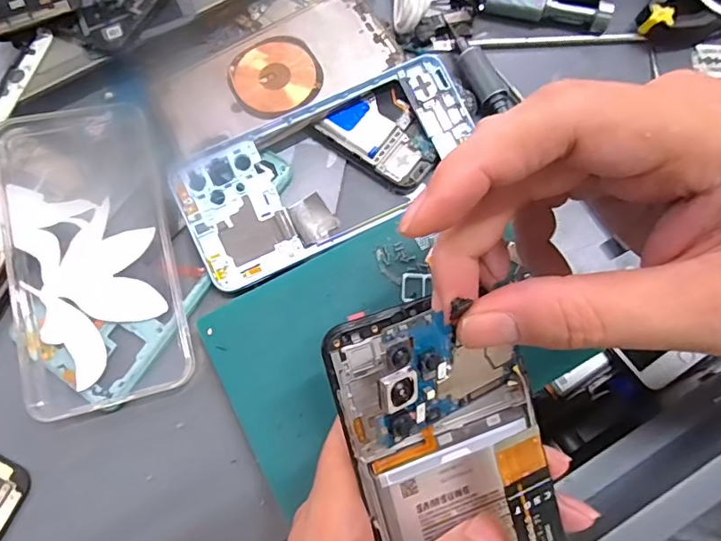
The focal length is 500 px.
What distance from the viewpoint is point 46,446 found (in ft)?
0.768

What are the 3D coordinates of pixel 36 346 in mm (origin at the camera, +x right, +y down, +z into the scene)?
(-165, 38, 243)

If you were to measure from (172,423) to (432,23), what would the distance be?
0.902ft

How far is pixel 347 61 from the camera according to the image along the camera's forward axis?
29.0 cm

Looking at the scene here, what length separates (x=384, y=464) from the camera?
18.2 cm

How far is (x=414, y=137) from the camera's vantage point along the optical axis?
11.31 inches

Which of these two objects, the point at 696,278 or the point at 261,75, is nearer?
the point at 696,278

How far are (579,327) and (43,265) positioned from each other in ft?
0.815

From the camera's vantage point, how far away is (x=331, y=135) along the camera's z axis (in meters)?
0.287

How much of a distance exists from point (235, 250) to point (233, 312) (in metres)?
0.037

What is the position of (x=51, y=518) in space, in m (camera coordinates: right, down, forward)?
(-0.146, 0.117, 0.227)

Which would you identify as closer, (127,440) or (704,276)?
(704,276)

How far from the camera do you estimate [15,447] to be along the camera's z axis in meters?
0.235

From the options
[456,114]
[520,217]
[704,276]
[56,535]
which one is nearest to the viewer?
[704,276]

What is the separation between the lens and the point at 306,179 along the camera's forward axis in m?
0.284

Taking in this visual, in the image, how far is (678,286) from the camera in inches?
5.74

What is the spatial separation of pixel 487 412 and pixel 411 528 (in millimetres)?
51

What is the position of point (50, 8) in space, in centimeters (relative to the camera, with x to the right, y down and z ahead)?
(-18.4, -15.5, 28.4)

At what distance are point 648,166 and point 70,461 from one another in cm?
26.5

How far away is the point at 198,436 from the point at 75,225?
0.129 metres

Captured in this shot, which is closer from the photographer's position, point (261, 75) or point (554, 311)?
point (554, 311)

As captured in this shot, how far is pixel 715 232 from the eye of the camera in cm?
14.4

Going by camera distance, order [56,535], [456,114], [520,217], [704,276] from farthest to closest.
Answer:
[456,114] > [56,535] > [520,217] > [704,276]
